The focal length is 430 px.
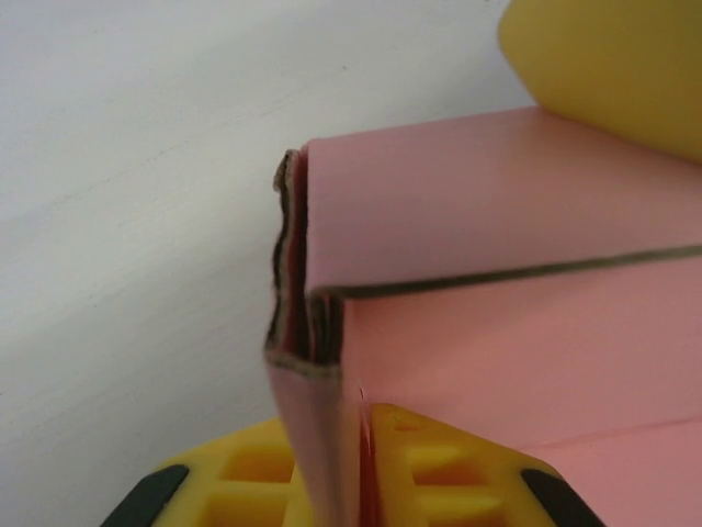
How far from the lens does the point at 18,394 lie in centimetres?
14.6

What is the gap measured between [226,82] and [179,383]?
17.2cm

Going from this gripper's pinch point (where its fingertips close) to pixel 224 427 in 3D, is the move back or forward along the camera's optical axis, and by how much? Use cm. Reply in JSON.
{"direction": "forward", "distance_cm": 4.1}

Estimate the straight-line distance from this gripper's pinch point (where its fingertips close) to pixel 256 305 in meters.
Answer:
0.077

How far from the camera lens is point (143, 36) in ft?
0.912

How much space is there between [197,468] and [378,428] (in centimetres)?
3.1

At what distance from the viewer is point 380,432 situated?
2.99 inches

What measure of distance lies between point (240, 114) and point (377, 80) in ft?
0.248

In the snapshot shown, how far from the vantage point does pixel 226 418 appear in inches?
5.35

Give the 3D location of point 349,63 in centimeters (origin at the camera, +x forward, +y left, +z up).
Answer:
(24.3, -0.1, 11.4)

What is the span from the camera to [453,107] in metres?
0.214

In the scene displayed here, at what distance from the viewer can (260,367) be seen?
0.475 ft

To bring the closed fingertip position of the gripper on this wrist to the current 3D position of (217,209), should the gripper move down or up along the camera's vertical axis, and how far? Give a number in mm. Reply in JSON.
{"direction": "up", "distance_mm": 58}

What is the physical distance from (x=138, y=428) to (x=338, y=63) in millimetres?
208

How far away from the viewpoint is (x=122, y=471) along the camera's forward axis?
0.129 metres

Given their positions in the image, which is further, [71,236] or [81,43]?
[81,43]

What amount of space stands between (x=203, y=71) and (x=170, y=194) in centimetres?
9.7

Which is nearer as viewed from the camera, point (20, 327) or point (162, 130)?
point (20, 327)

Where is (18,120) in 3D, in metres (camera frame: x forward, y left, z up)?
(0.238, 0.184, 0.080)

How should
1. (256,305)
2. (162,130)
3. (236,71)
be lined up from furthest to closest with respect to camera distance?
1. (236,71)
2. (162,130)
3. (256,305)

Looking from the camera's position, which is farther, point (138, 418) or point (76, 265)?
point (76, 265)

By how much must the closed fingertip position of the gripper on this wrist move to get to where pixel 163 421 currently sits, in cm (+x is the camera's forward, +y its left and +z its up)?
(4.4, 6.1, -1.6)

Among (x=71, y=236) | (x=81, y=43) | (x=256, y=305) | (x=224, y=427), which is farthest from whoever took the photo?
(x=81, y=43)

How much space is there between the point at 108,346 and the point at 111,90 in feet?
0.548

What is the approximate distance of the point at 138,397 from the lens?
0.466 feet

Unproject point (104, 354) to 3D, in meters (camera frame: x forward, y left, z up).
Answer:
(0.152, 0.087, -0.032)

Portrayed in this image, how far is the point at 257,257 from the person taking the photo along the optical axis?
171mm
